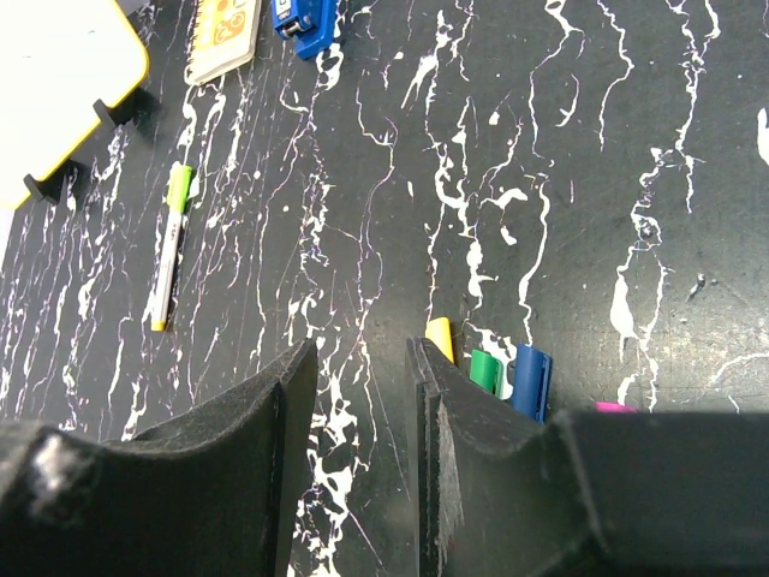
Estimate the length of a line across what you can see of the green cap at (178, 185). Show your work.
Real size ~ 4.0 cm
Opposite edges: (173, 209), (183, 165)
Size in the image = sqrt((183 - 173)**2 + (209 - 165)**2) = 45 px
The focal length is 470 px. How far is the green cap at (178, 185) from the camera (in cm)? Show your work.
Depth = focal length * real size / size in the image = 470 * 4.0 / 45 = 41.8 cm
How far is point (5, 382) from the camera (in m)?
0.548
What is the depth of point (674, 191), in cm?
19.8
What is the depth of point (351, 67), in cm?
32.5
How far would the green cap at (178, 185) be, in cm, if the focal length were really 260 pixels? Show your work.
Depth = focal length * real size / size in the image = 260 * 4.0 / 45 = 23.1 cm
